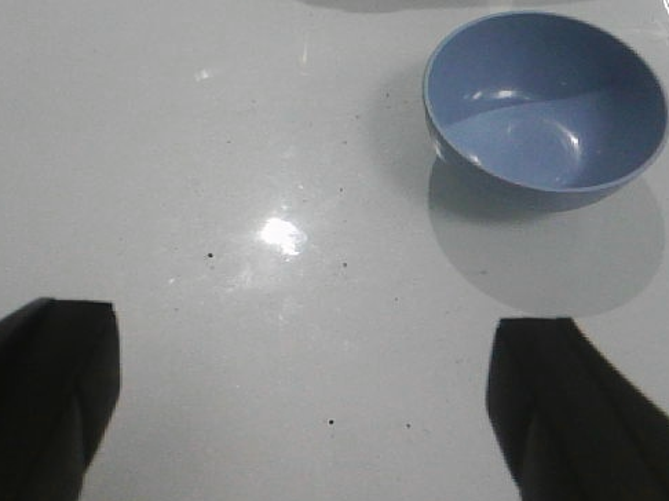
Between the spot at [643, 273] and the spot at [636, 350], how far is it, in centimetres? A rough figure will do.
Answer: 5 centimetres
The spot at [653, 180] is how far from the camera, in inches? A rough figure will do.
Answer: 16 inches
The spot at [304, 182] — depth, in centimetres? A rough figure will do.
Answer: 42 centimetres
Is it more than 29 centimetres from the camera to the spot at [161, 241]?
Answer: Yes
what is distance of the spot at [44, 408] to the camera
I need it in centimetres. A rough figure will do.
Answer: 8 centimetres
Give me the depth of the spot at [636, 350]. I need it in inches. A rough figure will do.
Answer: 14 inches
